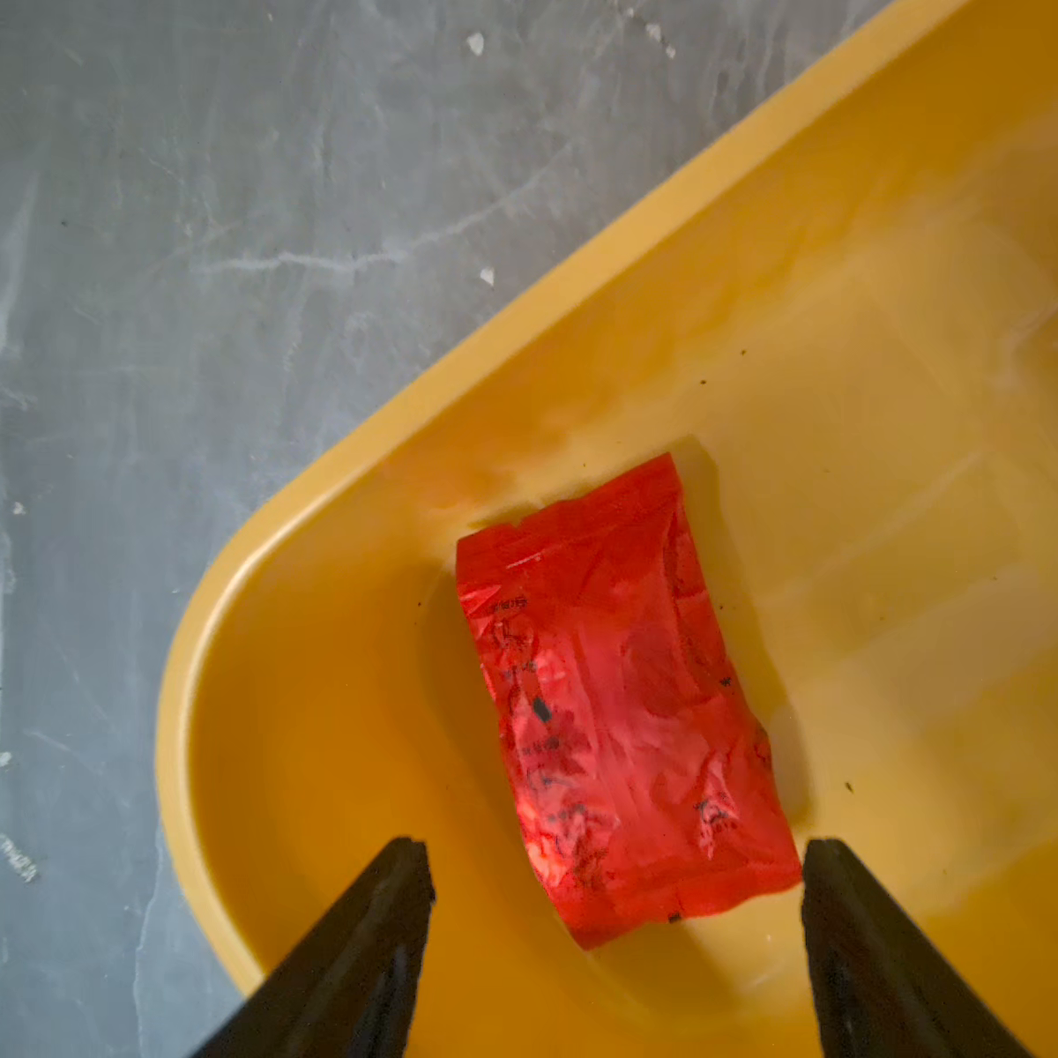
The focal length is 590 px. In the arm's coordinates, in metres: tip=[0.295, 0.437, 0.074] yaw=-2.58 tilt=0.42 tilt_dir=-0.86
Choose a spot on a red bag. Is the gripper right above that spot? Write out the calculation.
Red bag: at (630, 736)
Going straight down, the gripper lands at: (617, 786)
Gap right in the image ≈ 0.003 m
Gap up in the image ≈ 0.010 m
Image right, in the arm's axes = (cos(yaw), sin(yaw)) = (cos(-2.58), sin(-2.58)) = (-0.846, -0.533)
Image up, in the arm's axes = (-sin(yaw), cos(yaw)) = (0.533, -0.846)
Move = gap right × image right + gap up × image up = 0.003 × (-0.846, -0.533) + 0.010 × (0.533, -0.846) = (0.003, -0.010) m
Target = tip + move = (0.295, 0.437) + (0.003, -0.010) = (0.298, 0.427) m
Length of the move = √(0.003² + (-0.010)²) = 0.010 m
Lined up (within 0.02 m)? 0.010 < 0.02, so yes
